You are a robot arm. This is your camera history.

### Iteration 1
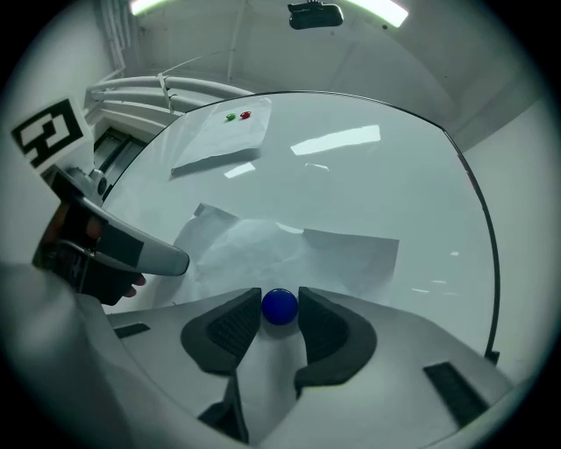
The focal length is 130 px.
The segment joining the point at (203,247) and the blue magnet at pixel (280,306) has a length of 0.095 m.

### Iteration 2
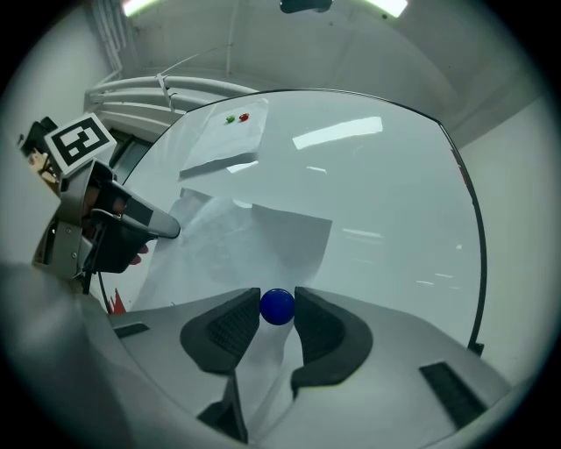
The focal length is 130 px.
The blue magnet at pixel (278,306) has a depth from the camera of 0.097 m.
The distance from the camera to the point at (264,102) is 0.322 m.
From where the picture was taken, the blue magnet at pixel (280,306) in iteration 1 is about 0.098 m away.
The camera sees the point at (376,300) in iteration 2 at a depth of 0.109 m.
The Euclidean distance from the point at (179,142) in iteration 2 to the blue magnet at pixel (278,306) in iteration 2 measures 0.552 m.
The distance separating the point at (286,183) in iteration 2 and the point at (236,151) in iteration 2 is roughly 0.126 m.
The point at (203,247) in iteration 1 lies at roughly 0.126 m from the camera.
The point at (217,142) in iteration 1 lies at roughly 0.226 m from the camera.
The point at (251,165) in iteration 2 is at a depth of 0.217 m.
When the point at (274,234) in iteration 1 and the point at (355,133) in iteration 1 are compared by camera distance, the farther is the point at (355,133) in iteration 1.
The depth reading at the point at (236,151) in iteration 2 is 0.227 m.
